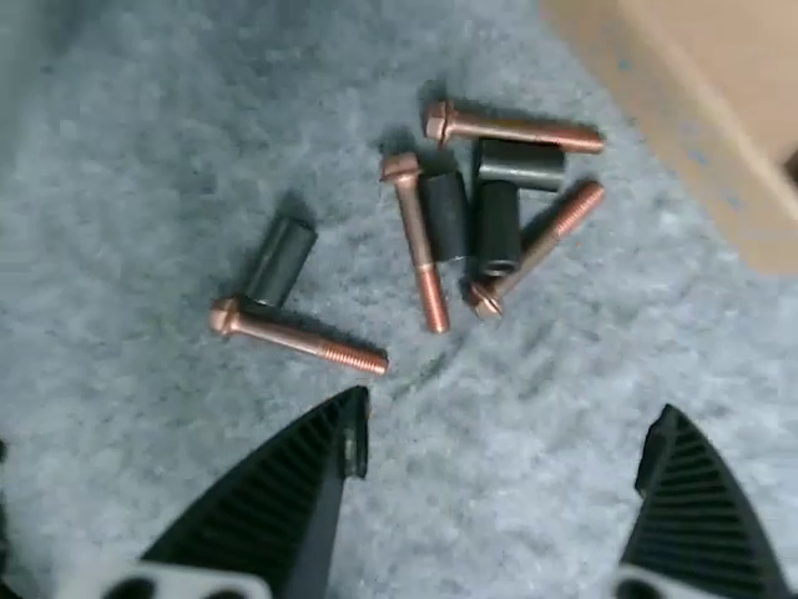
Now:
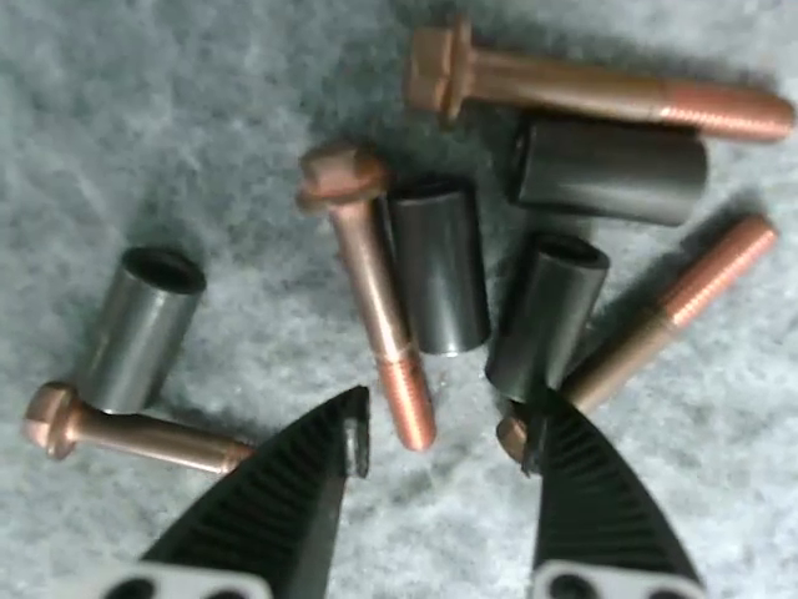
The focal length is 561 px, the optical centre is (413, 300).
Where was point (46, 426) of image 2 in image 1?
[221, 319]
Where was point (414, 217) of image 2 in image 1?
[435, 186]
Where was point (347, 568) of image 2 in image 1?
[390, 440]
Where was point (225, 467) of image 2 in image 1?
[320, 350]
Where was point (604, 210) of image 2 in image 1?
[520, 183]
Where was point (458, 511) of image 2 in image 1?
[461, 387]
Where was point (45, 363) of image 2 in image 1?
[216, 292]
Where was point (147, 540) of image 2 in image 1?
[258, 422]
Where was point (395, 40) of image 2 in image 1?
[417, 113]
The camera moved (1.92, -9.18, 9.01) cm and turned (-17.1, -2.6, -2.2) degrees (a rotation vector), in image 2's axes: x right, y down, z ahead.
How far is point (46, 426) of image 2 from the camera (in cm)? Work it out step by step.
Same point in image 1: (221, 319)
Lens distortion: small
Without the rotation = (221, 319) rotated by (17.1, 2.6, 2.2) degrees = (245, 142)
Parallax in y = 142 − 426 = -284 px
Pixels from centre = 142 − 300 = -158 px
Depth = (focal length × move down − pixels from centre × move ahead) / parallax = (561 × (-9.18) − (-158) × 9.01) / (-284) = (-5149.98 − (-1423.58)) / (-284) = -3726.4 / (-284) = 13.1 cm
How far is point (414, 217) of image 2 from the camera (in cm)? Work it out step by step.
Same point in image 1: (435, 186)
Lens distortion: small
Without the rotation = (435, 186) rotated by (17.1, 2.6, 2.2) degrees = (473, -5)
Parallax in y = -5 − 217 = -222 px
Pixels from centre = -5 − 300 = -305 px
Depth = (focal length × move down − pixels from centre × move ahead) / parallax = (561 × (-9.18) − (-305) × 9.01) / (-222) = (-5149.98 − (-2748.05)) / (-222) = -2401.93 / (-222) = 10.8 cm
